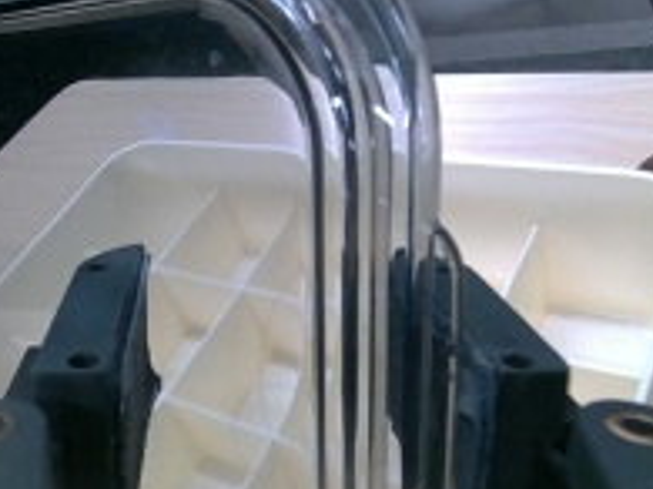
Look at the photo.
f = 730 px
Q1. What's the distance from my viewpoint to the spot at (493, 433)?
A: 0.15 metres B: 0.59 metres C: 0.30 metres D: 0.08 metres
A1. D

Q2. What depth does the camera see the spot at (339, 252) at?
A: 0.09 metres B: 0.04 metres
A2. A

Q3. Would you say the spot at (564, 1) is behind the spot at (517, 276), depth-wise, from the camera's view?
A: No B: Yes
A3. B

